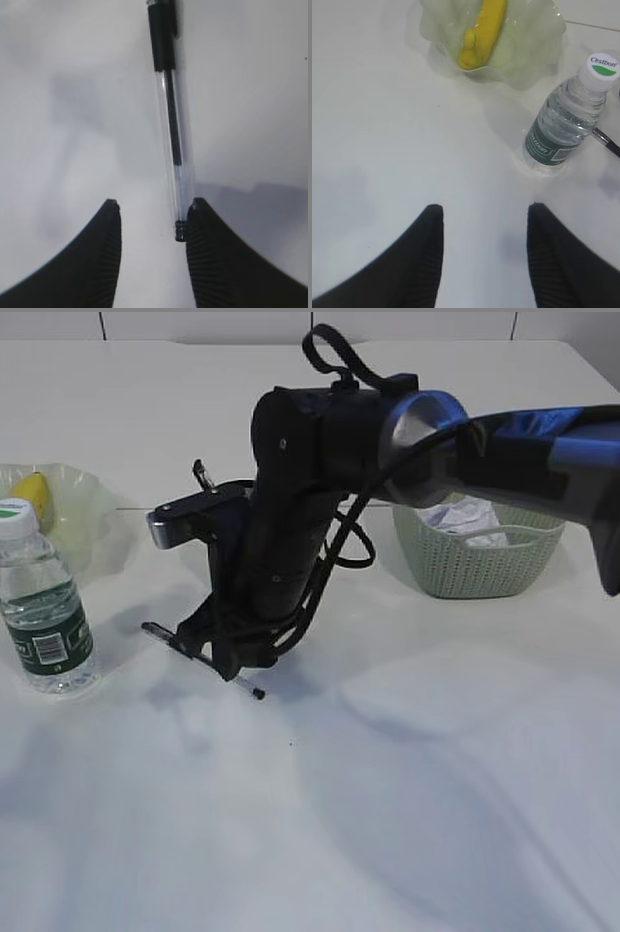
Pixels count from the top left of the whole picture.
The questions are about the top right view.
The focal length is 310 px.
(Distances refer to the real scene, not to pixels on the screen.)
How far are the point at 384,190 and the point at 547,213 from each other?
0.302m

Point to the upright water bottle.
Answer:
[566,118]

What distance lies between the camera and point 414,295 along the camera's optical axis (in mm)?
78

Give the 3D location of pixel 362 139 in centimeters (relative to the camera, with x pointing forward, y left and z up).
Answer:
(41.0, 13.1, 1.9)

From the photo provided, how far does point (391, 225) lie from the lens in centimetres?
36.4

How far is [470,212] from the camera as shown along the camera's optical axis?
1.239ft

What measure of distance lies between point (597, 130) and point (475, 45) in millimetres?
211

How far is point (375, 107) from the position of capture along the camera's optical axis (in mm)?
433

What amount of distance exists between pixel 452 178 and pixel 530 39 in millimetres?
269

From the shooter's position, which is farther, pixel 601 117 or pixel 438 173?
pixel 601 117

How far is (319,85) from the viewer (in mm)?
441

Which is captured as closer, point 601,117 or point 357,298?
point 357,298

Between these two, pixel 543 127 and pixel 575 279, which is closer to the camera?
pixel 575 279

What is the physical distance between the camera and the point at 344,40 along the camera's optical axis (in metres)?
0.481

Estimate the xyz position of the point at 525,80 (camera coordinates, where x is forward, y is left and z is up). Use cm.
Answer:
(47.9, -9.1, 11.2)

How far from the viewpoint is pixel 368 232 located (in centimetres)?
35.9

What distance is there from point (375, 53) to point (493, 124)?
209mm

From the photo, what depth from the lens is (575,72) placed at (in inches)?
19.62
